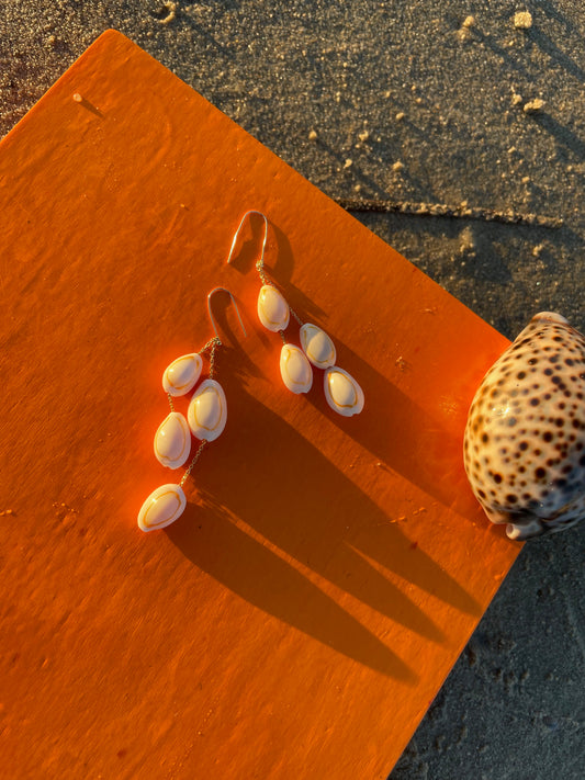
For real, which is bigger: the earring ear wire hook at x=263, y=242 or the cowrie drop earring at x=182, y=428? The cowrie drop earring.
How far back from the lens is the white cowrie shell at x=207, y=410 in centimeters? 17 cm.
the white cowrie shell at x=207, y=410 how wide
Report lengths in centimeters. 1 cm.
